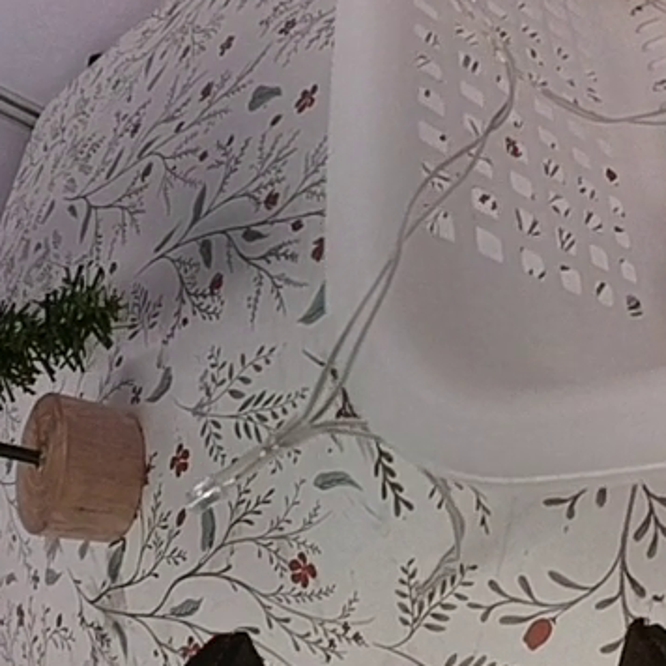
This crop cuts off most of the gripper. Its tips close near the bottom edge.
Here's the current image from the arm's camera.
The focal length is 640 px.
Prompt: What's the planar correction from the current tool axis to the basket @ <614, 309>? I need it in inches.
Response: Move 2 in right and 1 in up.

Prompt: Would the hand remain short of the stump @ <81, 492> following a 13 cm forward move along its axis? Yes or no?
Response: yes

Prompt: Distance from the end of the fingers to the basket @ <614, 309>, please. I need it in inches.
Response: Approximately 4 in.

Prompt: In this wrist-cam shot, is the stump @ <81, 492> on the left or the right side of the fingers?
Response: Left, no doubt.

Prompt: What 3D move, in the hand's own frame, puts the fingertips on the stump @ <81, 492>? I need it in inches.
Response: Go 7 in left, 4 in down and 7 in forward.

